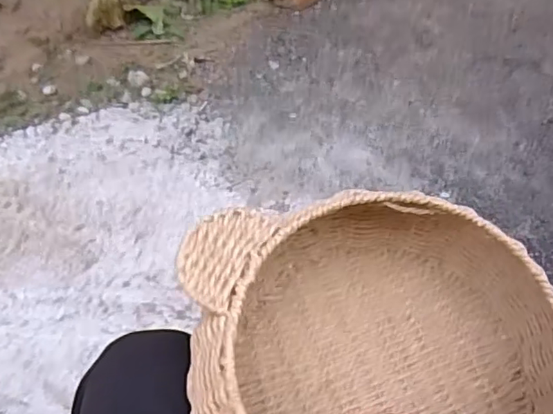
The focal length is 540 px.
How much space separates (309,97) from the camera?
4.800ft

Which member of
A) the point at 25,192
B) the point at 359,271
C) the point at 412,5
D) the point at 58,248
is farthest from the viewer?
the point at 412,5

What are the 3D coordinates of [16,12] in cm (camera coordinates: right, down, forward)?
(-75.1, -57.7, 188.9)

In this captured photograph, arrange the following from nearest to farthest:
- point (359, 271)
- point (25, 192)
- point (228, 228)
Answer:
point (228, 228) < point (359, 271) < point (25, 192)

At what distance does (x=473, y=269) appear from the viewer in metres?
0.52

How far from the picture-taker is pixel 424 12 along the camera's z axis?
1719 millimetres

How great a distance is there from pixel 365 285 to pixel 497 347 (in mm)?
144

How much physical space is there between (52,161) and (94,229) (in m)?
0.25

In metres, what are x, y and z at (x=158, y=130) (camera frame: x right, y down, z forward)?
(-0.267, -0.180, 1.415)

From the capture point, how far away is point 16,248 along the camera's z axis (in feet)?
3.91

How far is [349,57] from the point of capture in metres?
1.56

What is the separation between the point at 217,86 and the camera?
4.924 feet

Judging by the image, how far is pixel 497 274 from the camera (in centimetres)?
50.0

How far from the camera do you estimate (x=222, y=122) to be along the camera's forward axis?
55.27 inches

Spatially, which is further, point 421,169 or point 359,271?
point 421,169

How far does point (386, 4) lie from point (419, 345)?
1.50 metres

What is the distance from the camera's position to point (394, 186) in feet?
4.04

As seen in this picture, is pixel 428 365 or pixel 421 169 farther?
pixel 421 169

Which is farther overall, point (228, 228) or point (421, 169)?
point (421, 169)

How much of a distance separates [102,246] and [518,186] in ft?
2.95

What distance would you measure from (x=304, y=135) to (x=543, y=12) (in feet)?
3.15

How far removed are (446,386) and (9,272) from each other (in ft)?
3.06

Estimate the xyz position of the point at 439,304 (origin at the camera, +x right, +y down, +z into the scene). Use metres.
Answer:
(0.164, 0.098, 0.519)
